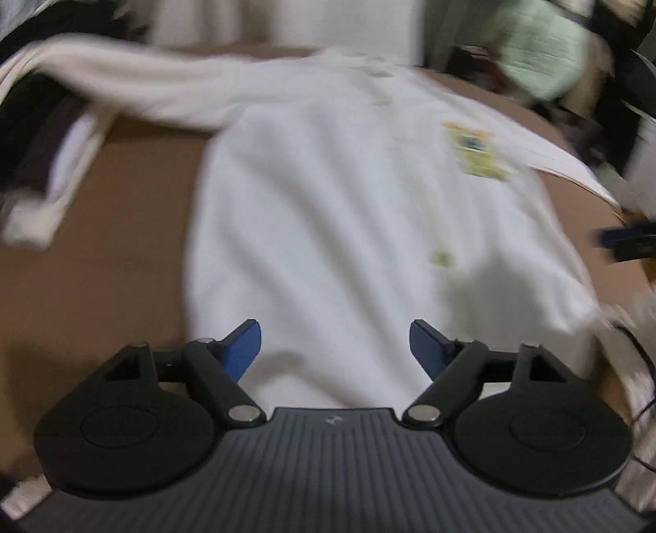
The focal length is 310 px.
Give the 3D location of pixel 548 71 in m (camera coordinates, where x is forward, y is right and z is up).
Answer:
(0.774, 0.815, 0.747)

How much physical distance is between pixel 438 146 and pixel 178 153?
1.162ft

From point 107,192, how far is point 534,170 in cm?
68.0

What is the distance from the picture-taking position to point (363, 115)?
40.7cm

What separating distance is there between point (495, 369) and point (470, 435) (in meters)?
0.039

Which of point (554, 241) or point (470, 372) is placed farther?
point (554, 241)

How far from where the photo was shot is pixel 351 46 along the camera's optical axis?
740 mm

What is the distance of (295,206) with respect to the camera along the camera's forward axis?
0.982 feet

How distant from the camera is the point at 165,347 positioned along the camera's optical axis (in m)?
0.210

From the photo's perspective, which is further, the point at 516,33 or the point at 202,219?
the point at 516,33

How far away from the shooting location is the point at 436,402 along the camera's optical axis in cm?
6.6

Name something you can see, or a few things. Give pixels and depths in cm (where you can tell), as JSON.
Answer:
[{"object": "brown table", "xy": [103, 253], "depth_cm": 24.0}, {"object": "mint-green cloth", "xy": [545, 49]}]

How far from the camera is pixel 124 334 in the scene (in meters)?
0.208

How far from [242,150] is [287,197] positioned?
86mm

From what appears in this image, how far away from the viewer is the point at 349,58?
50.0cm

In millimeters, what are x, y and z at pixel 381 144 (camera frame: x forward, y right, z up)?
(379, 60, 159)

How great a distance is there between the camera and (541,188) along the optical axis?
44.6 cm

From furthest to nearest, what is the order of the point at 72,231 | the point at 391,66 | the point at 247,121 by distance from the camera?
the point at 391,66
the point at 247,121
the point at 72,231
